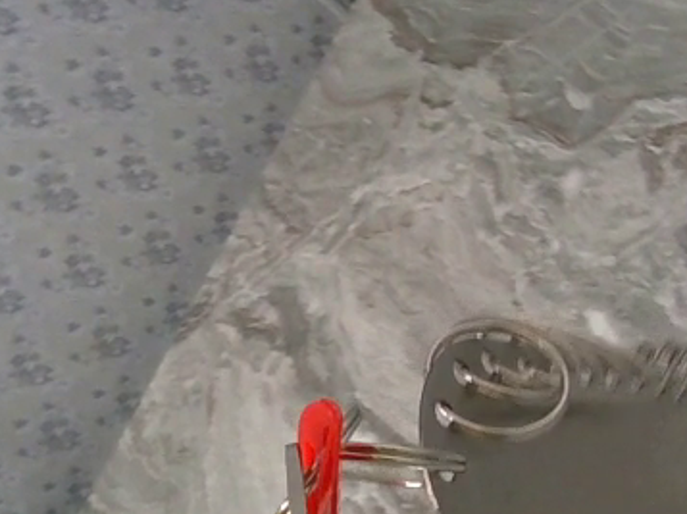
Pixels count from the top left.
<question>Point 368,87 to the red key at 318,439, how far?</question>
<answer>26.5 in.</answer>
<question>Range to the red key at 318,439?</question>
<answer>3.3 in.</answer>
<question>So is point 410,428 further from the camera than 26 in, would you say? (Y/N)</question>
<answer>N.</answer>
